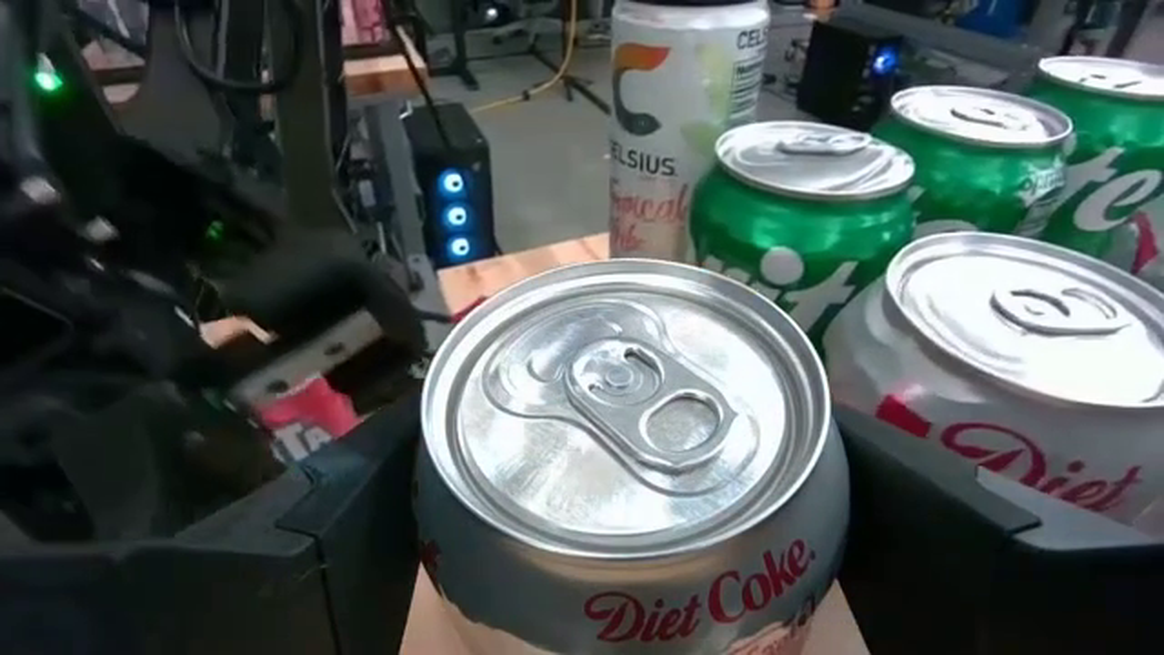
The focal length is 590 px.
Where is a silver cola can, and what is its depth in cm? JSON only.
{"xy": [632, 472], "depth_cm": 7.3}
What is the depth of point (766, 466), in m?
0.07
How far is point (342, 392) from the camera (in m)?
0.20
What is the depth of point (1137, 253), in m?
0.23
